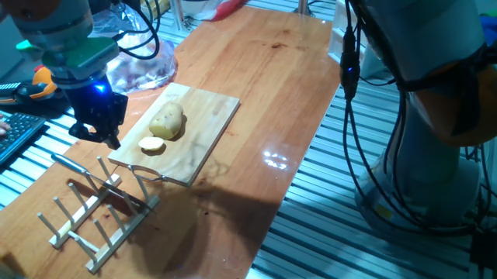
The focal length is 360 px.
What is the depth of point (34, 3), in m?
0.457
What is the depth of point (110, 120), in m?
0.667
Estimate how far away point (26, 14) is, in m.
0.469
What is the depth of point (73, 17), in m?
0.498
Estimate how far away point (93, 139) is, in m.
0.650
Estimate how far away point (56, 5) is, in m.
0.472
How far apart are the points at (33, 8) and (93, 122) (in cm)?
22.7
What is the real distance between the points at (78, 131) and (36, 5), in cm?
22.6
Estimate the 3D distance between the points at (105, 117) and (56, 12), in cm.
22.4
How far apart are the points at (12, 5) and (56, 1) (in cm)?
5.3
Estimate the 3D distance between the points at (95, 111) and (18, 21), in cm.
19.0
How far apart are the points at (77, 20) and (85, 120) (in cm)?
18.4
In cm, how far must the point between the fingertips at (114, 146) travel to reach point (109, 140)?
3.0
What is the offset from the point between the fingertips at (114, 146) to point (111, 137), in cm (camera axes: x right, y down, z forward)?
0.5, -1.9, -3.0
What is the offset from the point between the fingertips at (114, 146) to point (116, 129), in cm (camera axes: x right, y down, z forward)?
1.4, -3.5, -2.9
